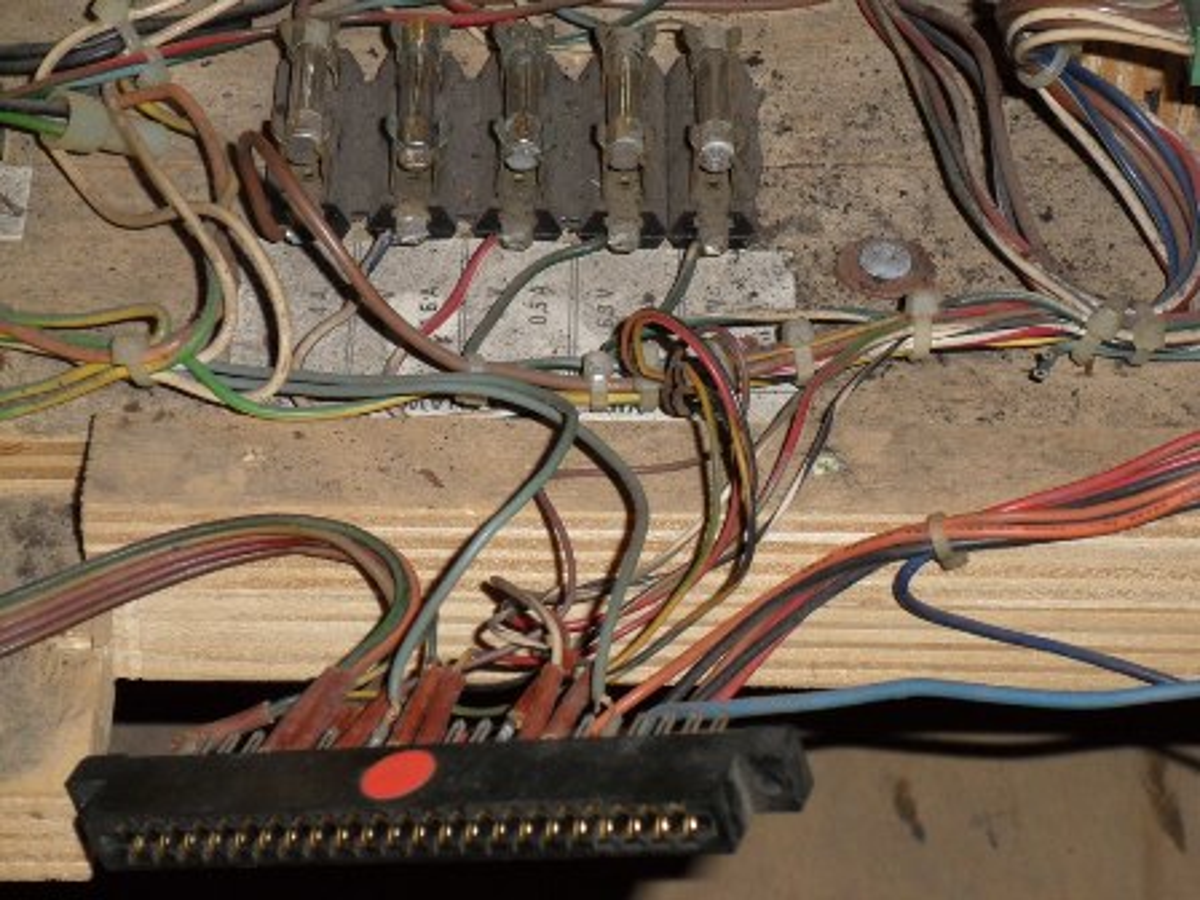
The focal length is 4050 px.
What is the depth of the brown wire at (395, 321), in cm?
66.5
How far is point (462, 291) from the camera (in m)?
0.672
